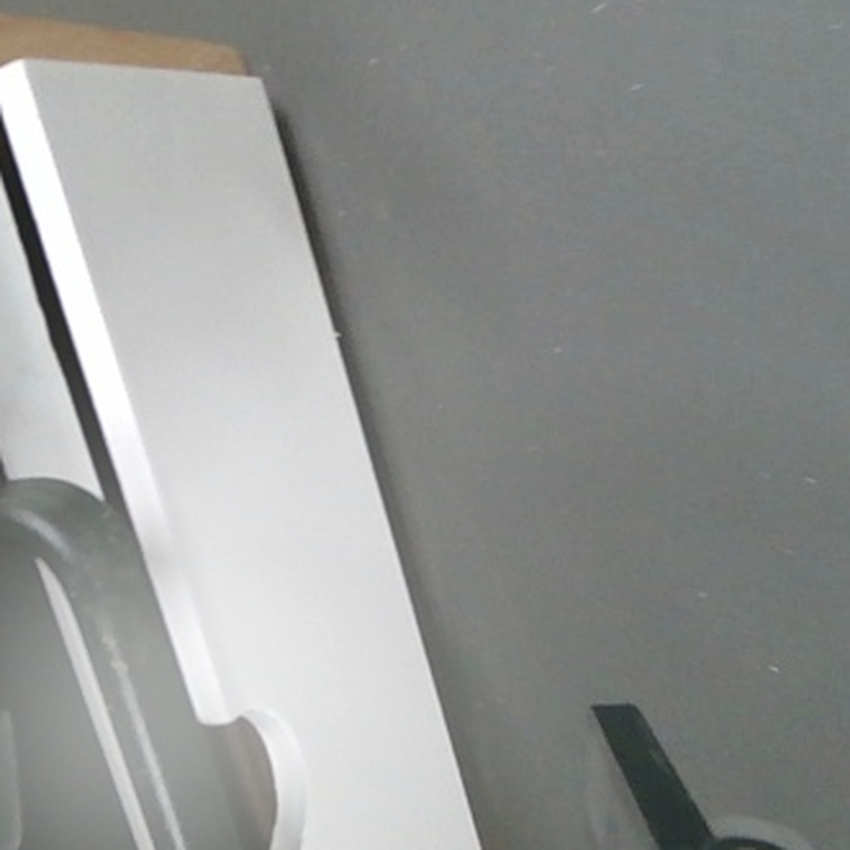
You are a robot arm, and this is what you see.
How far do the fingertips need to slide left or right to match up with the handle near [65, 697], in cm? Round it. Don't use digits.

four centimetres left

